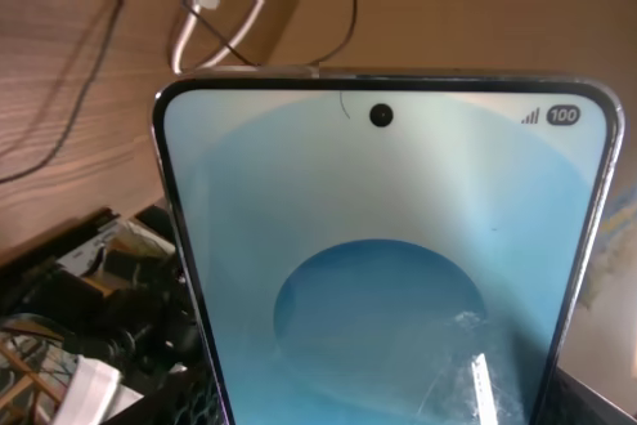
How far are the gripper fingertips from the phone @ (387, 198), in metres?
0.047 m
